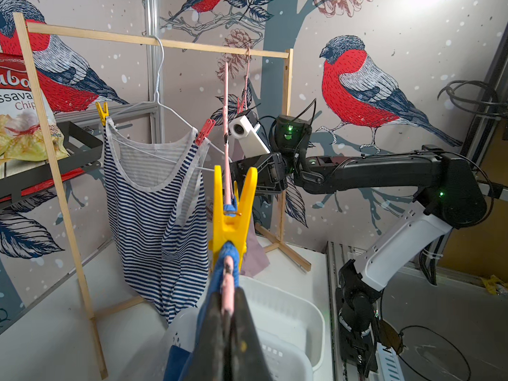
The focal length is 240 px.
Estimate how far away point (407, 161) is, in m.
0.425
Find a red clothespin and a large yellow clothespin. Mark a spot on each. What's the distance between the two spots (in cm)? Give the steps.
Red clothespin: at (203, 135), depth ~ 47.1 cm
Large yellow clothespin: at (231, 227), depth ~ 11.3 cm
Difference in the image plane ~ 9.2 cm
Depth difference = 47.1 - 11.3 = 35.8 cm
Distance = sqrt(difference in the image plane**2 + depth difference**2) = sqrt(9.2**2 + 35.8**2) = 37.0 cm
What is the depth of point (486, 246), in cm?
72.9
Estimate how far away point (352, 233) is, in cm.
85.8
